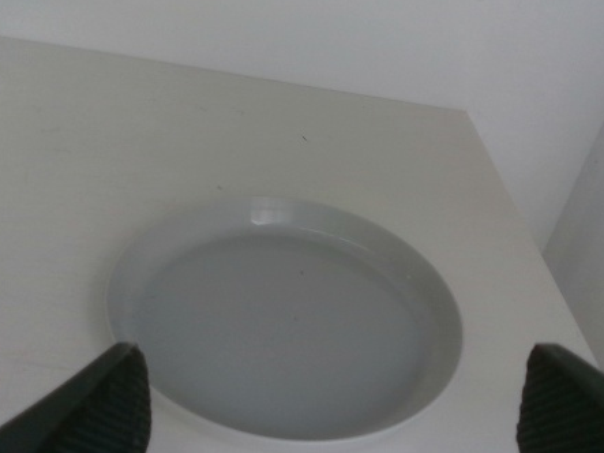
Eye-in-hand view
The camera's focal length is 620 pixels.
Which of the point at (77,183) and the grey-blue bowl at (287,321) is at the front, depth-wise? Format: JSON
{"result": "grey-blue bowl at (287,321)"}
From this vantage point, how far off is the point at (161,2) in inches? Format: JSON
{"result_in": 22.8}
Checking: how far is the point at (556,253) from my camera right now in inches? Format: JSON
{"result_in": 28.3}
Is the point at (492,186) nearer to the camera than the point at (164,370), or the other way round? Format: JSON
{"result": "point at (164,370)"}
What's the distance between the grey-blue bowl at (287,321) and the point at (458,116) in inches? Format: JSON
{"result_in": 14.5}
